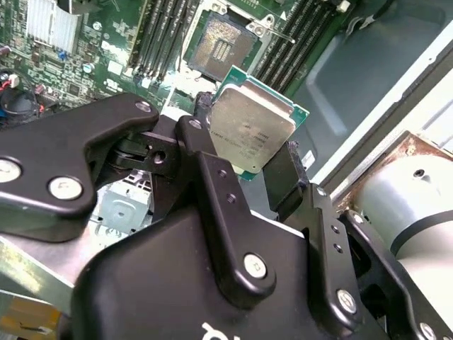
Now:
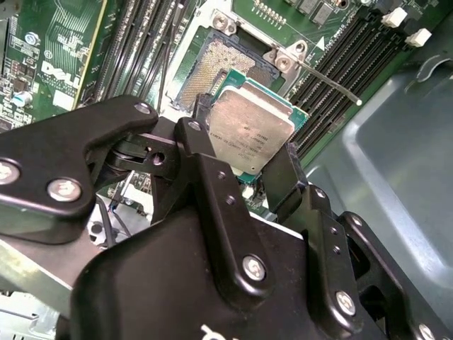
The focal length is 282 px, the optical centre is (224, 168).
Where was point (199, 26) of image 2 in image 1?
[203, 10]
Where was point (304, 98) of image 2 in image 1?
[275, 54]
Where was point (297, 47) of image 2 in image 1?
[268, 19]
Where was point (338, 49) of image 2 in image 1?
[294, 19]
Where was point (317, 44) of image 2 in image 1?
[281, 16]
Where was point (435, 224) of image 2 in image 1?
[344, 110]
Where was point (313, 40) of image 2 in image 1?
[277, 14]
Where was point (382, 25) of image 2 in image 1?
[318, 0]
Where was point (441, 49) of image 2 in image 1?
[361, 13]
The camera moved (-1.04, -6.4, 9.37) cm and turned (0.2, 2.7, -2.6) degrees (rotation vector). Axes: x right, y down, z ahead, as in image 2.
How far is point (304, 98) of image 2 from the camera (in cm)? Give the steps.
In image 1: (275, 54)
Lens distortion: small
Without the rotation = (275, 54) rotated by (-0.2, -2.7, 2.6) degrees = (266, 58)
Disparity in y = 58 − 98 = -40 px
Pixels from centre = 58 − 168 = -110 px
Depth = (focal length × move down − pixels from centre × move ahead) ÷ disparity = (282 × (-6.4) − (-110) × 9.37) ÷ (-40) = (-1804.8 − (-1030.7)) ÷ (-40) = -774.1 ÷ (-40) = 19.4 cm
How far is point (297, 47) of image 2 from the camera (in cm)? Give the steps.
In image 1: (268, 19)
Lens distortion: small
Without the rotation = (268, 19) rotated by (-0.2, -2.7, 2.6) degrees = (261, 23)
Disparity in x = 261 − 297 = -36 px
Pixels from centre = 261 − 224 = 37 px
Depth = (focal length × move right − pixels from centre × move ahead) ÷ disparity = (282 × (-1.04) − 37 × 9.37) ÷ (-36) = (-293.28 − 346.69) ÷ (-36) = -639.97 ÷ (-36) = 17.8 cm
